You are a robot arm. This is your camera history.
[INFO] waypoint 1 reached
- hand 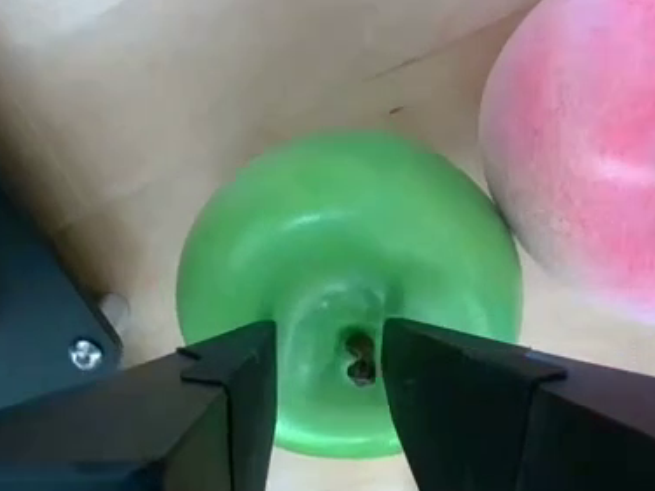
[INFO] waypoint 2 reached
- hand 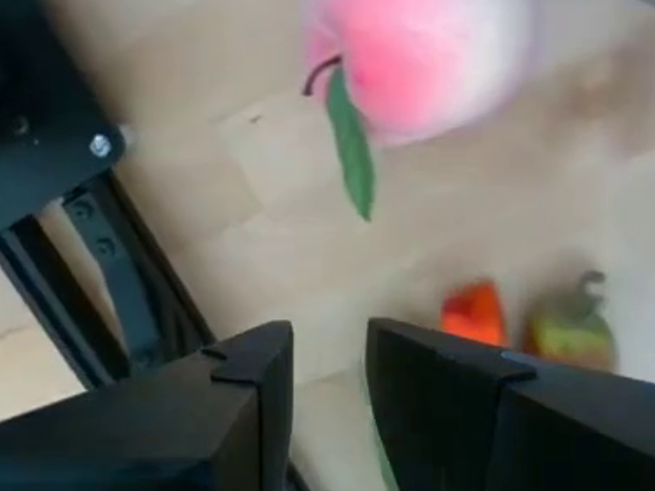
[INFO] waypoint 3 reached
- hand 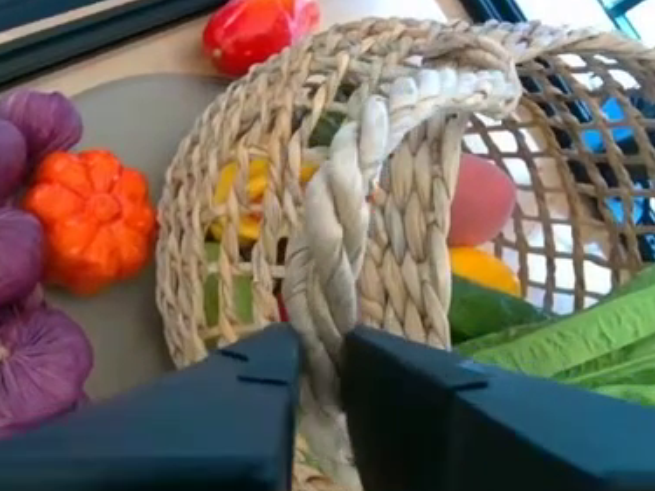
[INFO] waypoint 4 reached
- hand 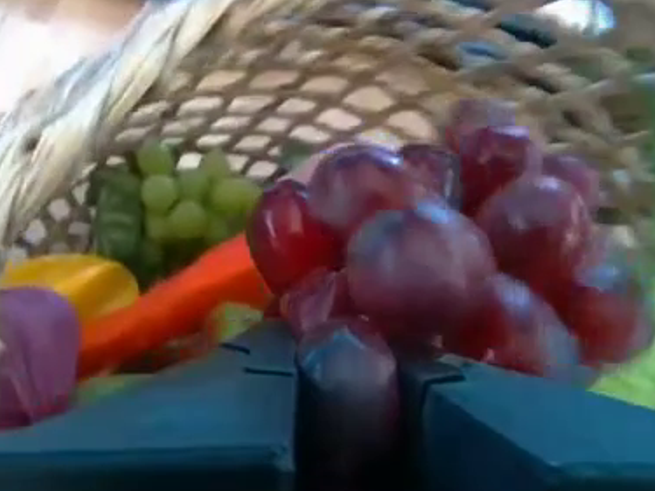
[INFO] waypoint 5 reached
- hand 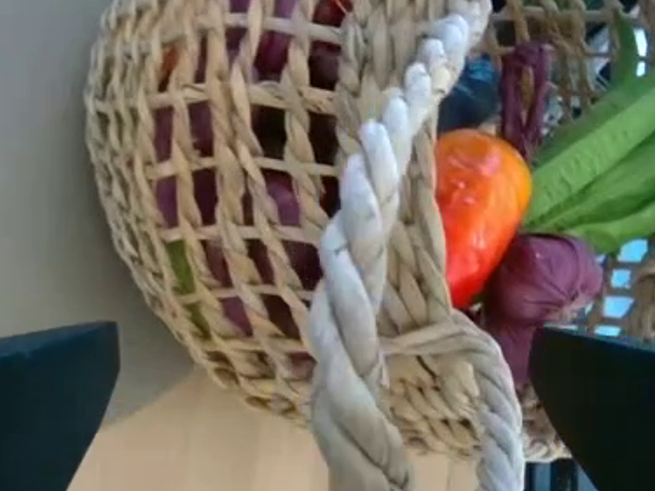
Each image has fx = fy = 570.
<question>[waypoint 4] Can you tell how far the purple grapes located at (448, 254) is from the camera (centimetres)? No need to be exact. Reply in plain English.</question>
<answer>About 9 cm from the camera.</answer>
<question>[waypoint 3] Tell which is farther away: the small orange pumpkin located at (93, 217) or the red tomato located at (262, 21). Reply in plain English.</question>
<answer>The farther one is the red tomato.</answer>
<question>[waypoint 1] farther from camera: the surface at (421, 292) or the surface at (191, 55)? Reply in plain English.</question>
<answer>My answer is the surface at (191, 55).</answer>
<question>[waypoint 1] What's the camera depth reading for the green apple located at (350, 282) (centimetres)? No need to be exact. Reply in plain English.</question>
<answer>11 cm or so.</answer>
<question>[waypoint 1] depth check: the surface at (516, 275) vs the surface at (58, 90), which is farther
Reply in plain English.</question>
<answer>My answer is the surface at (58, 90).</answer>
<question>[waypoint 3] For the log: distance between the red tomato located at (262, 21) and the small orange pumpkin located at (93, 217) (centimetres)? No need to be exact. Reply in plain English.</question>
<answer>Best guess: 21 cm.</answer>
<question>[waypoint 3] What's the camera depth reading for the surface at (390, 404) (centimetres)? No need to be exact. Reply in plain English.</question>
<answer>8 cm from the camera.</answer>
